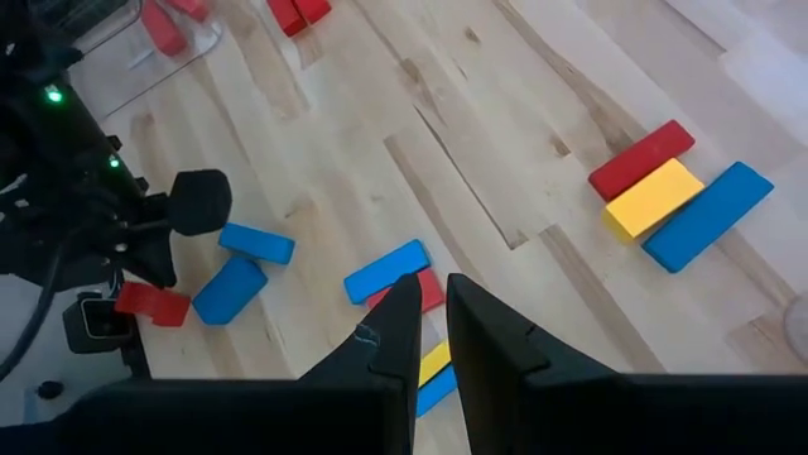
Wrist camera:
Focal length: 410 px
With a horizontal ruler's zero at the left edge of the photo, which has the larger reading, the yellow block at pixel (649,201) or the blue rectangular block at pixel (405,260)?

the yellow block

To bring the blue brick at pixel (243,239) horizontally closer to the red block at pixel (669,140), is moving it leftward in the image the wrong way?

yes

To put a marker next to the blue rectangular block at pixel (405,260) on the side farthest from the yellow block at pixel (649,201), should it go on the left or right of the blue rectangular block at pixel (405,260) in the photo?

left

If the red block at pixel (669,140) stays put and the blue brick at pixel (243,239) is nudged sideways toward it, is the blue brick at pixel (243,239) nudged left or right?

right

